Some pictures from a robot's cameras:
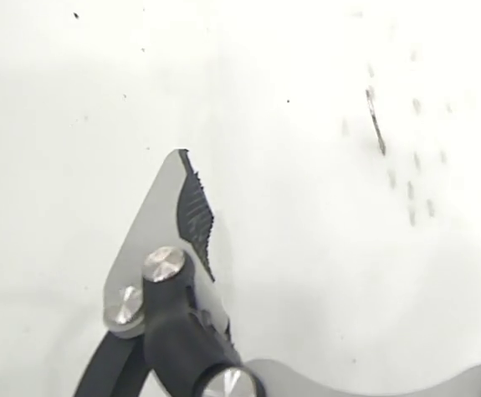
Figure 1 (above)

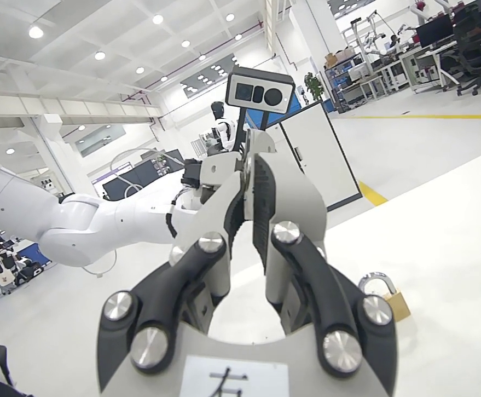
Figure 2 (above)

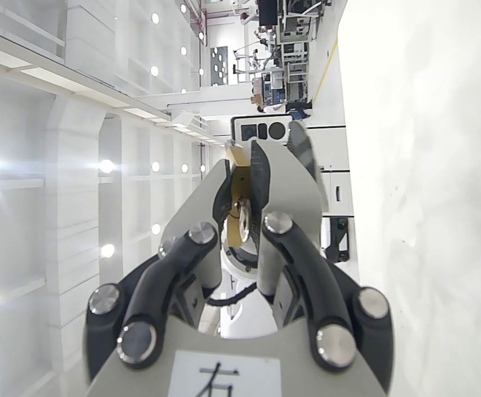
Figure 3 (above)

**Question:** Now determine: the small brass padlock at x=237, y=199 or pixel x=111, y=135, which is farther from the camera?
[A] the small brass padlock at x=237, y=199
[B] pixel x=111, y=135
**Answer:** B

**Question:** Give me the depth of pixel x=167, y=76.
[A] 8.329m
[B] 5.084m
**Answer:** B

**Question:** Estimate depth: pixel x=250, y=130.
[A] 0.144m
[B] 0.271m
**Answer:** B

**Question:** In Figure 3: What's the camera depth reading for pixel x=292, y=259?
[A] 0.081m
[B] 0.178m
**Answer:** A

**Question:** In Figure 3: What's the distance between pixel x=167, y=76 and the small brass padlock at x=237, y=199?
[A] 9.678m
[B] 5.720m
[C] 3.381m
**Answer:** B

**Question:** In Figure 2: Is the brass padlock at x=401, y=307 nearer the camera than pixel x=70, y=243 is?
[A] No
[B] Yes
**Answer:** B

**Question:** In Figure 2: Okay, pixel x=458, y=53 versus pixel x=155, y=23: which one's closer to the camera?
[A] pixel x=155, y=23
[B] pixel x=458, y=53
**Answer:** B

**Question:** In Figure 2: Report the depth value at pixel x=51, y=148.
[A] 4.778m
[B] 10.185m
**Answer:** A

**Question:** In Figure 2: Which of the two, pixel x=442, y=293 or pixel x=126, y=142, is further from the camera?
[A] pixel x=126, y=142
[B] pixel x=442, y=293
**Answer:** A

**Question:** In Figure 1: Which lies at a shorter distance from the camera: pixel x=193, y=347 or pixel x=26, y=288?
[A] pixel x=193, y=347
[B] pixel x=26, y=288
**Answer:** A

